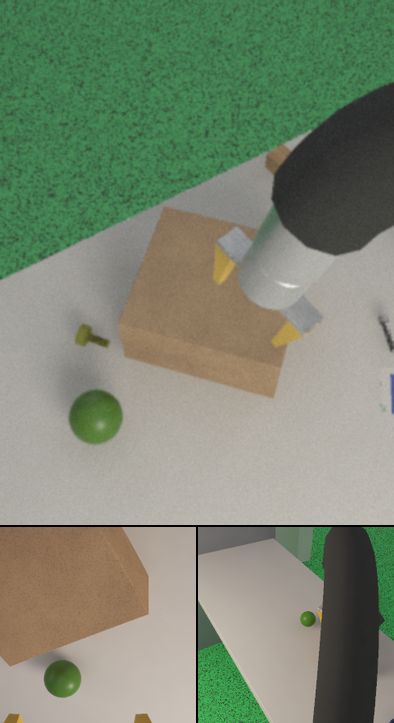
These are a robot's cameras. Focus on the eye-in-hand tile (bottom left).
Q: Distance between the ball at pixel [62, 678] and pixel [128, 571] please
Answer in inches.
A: 7.6 in.
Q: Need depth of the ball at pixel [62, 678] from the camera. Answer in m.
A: 0.326 m.
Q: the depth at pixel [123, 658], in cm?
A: 34.6 cm.
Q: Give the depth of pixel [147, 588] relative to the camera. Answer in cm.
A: 23.7 cm.
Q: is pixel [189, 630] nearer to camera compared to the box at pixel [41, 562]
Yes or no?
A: No.
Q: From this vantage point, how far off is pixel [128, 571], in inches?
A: 7.5 in.
